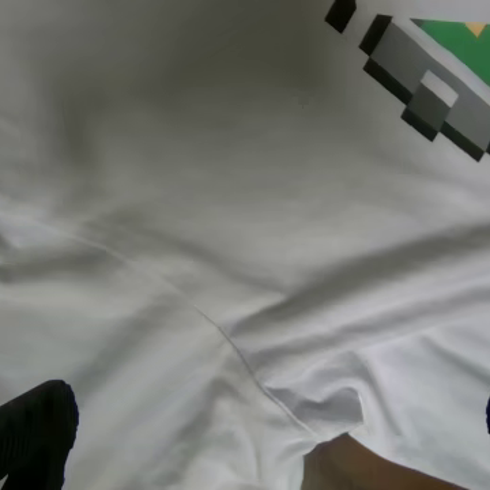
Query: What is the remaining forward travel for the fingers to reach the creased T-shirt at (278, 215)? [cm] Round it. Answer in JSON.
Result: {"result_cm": 10}
